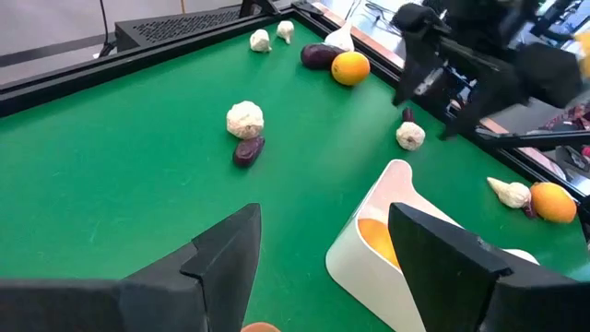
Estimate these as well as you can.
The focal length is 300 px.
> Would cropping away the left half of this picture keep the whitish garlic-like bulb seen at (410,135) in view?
yes
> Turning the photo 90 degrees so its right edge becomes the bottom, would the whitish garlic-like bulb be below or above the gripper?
below
